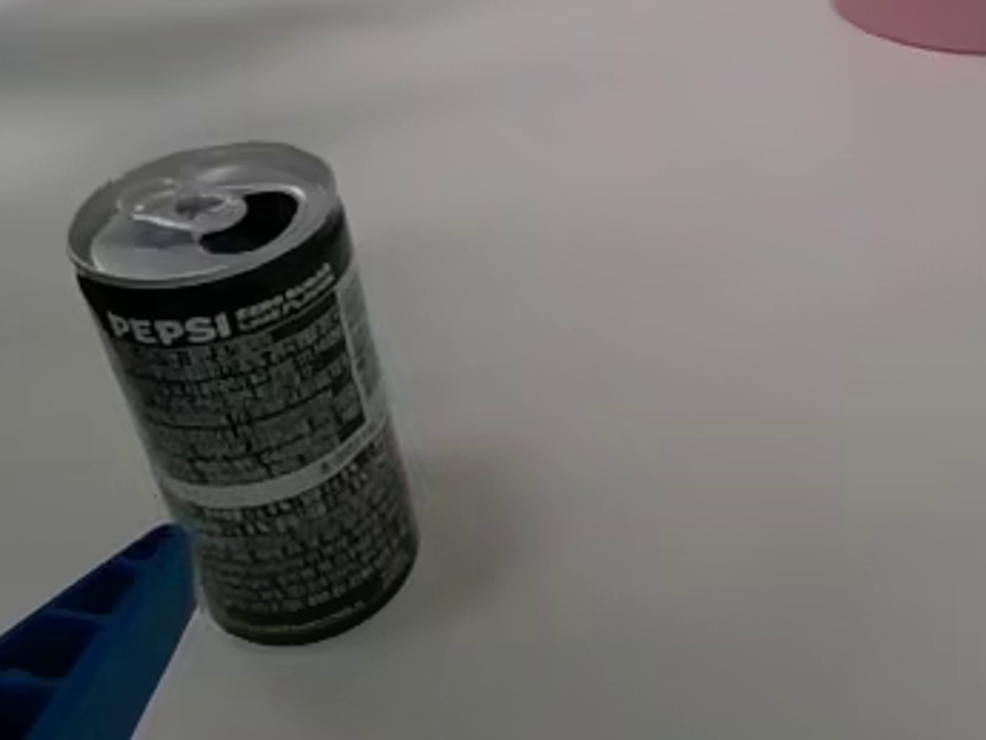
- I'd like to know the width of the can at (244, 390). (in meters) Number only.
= 0.049
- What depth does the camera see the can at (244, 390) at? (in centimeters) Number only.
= 21.4
